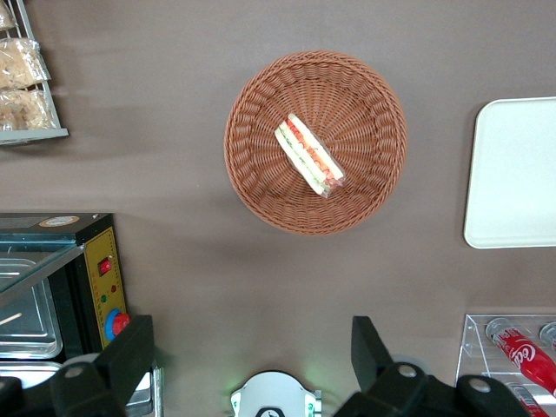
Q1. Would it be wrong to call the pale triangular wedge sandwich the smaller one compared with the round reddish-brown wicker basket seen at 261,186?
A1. no

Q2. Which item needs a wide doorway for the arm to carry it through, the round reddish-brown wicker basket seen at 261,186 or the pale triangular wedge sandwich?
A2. the round reddish-brown wicker basket

